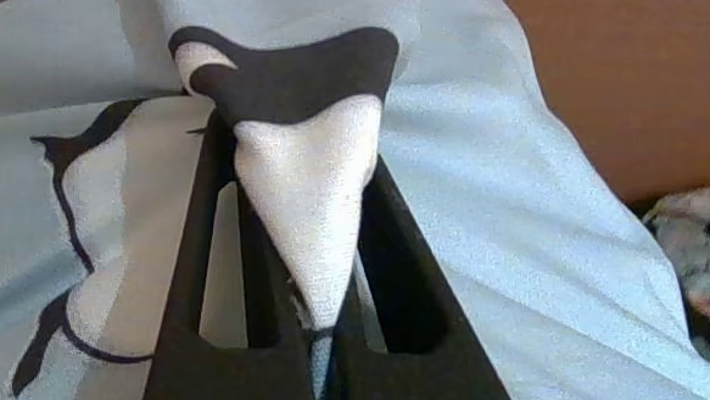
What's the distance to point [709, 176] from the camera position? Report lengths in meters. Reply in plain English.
The range from the camera to point [709, 176] is 0.910 meters.
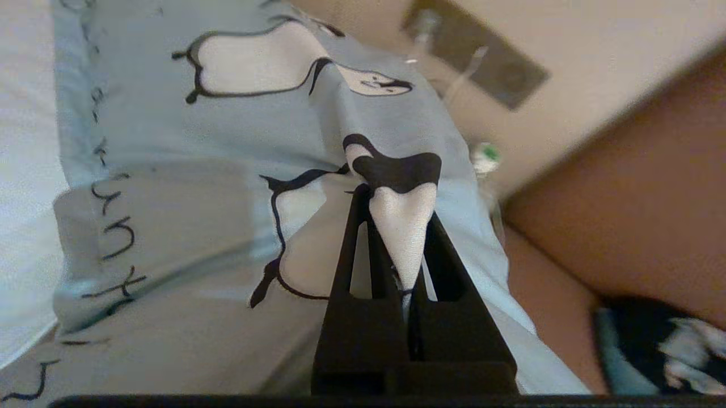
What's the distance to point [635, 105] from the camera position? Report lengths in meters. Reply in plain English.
The range from the camera to point [635, 105] is 0.539 meters.
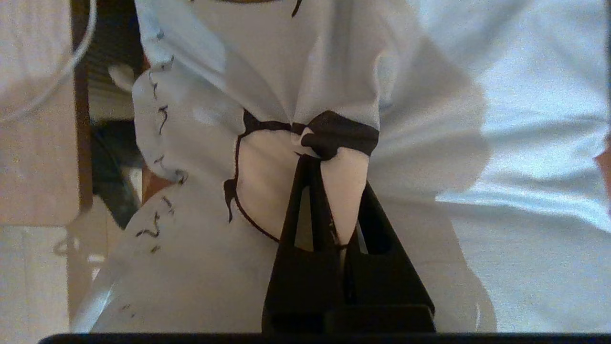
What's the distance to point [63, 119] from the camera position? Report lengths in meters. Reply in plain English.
The range from the camera to point [63, 119] is 0.269 meters.
